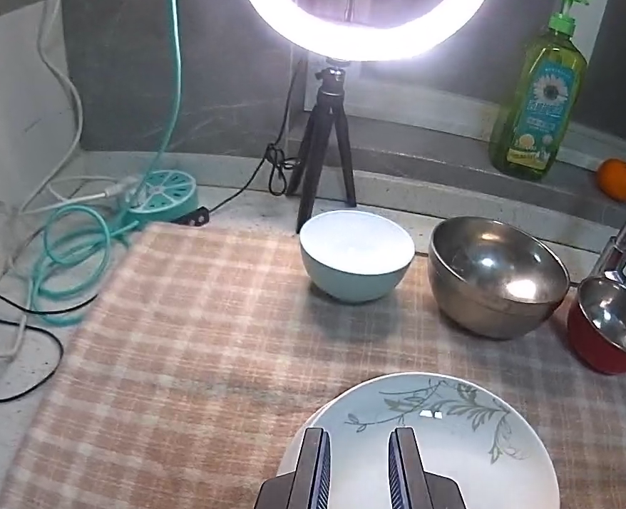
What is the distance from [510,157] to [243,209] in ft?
1.246

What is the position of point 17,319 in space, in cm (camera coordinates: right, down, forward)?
(-35.6, 6.0, 43.5)

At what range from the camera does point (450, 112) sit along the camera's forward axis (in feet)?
2.156

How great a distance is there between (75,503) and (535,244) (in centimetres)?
50.0

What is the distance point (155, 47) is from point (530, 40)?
0.500 meters

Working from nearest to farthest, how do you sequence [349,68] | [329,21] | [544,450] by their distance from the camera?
1. [544,450]
2. [329,21]
3. [349,68]

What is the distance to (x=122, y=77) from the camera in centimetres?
57.8

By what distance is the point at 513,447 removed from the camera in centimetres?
27.2

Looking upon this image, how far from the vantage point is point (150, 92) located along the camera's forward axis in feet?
1.938

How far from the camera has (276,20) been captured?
16.58 inches

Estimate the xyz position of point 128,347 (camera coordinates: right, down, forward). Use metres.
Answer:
(-0.173, 0.080, 0.376)

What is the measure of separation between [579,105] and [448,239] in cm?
45.2

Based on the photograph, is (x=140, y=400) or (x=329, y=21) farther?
(x=329, y=21)

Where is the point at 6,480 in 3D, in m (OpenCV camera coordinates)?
(-0.263, 0.169, 0.261)

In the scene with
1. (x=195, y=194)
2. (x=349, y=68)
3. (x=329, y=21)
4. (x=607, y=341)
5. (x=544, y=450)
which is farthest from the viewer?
(x=349, y=68)

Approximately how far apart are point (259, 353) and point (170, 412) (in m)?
0.094

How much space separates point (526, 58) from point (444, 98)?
0.582ft

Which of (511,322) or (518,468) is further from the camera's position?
(511,322)

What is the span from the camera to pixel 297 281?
45.6 cm

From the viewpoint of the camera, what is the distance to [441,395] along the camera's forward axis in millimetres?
304

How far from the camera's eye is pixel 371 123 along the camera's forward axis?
67.1cm

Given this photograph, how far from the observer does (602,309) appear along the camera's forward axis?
0.407 m

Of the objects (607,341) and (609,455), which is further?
(607,341)
